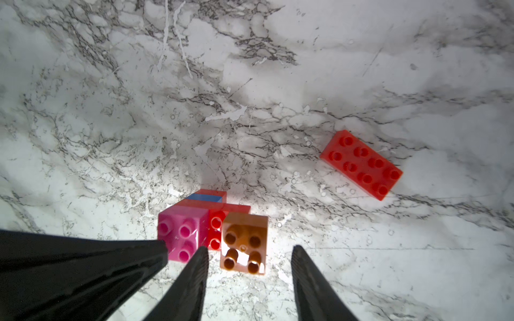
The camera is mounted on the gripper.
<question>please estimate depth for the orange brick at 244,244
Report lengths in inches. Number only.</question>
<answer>4.8</answer>
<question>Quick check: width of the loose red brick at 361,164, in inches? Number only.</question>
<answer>1.3</answer>
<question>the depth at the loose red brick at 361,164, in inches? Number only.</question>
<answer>6.5</answer>
